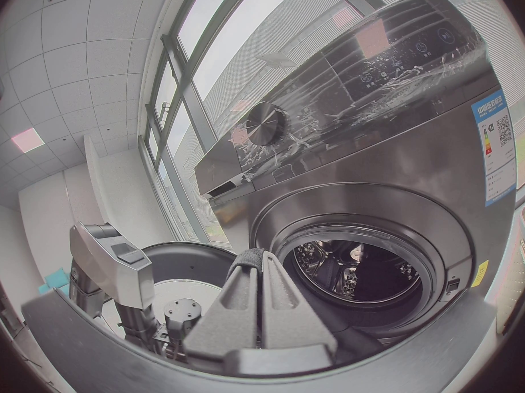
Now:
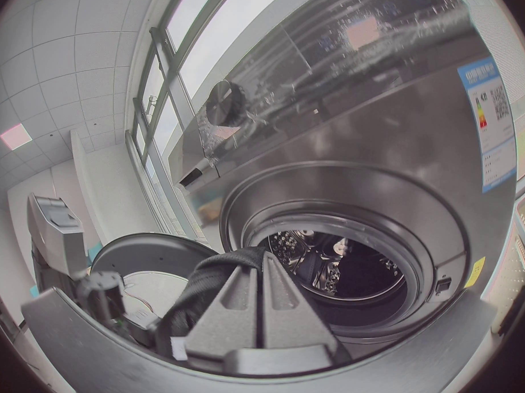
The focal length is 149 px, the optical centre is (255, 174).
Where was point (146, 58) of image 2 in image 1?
[158, 64]
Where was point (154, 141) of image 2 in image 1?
[167, 145]
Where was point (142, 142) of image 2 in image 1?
[155, 147]
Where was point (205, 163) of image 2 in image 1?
[241, 177]
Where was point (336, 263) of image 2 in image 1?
[353, 269]
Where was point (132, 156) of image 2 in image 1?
[145, 160]
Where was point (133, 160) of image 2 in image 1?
[145, 164]
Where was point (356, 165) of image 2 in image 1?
[386, 185]
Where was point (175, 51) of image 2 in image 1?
[187, 58]
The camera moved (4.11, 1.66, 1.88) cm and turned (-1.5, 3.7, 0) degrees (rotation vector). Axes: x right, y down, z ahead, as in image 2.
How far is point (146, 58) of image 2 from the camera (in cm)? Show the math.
Match in image 1: (158, 64)
Lens distortion: too large to triangulate
Depth ≈ 161.0 cm
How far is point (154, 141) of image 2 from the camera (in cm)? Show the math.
Match in image 1: (167, 145)
Lens distortion: too large to triangulate
Depth ≈ 233.5 cm
